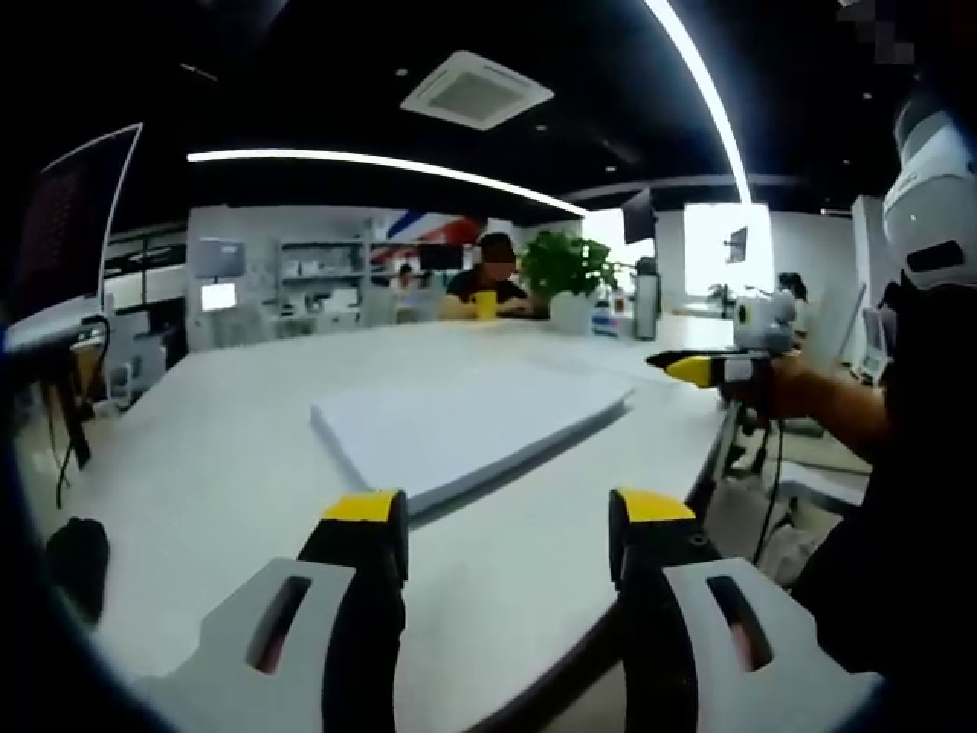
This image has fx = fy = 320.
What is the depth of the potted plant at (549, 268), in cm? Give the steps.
Real size: about 24.8 cm
Endpoints: (523, 254), (594, 294)
Apparent size = sqrt((594 - 523)^2 + (294 - 254)^2) = 81 px
Depth = focal length * real size / apparent size = 320 * 24.8 / 81 = 98.0 cm
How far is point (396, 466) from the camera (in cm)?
20.1
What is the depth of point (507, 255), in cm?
148.1
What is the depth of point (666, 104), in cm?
224.3
